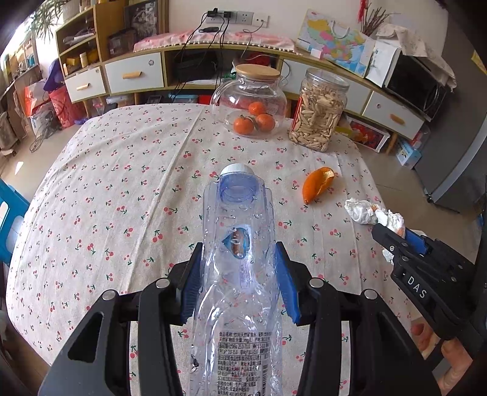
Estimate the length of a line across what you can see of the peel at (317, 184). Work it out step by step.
True size ≈ 3.6 cm
Endpoints: (308, 175), (324, 192)
Size in the image = √((324 − 308)² + (192 − 175)²) = 23 px
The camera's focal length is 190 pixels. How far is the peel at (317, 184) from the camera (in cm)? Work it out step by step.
Distance = focal length × true size ÷ size in the image = 190 × 3.6 ÷ 23 = 29.7 cm
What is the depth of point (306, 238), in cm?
24.1
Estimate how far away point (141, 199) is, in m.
0.248
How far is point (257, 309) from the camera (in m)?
0.081
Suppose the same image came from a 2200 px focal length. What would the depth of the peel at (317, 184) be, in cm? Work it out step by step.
Distance = focal length × true size ÷ size in the image = 2200 × 3.6 ÷ 23 = 344.3 cm
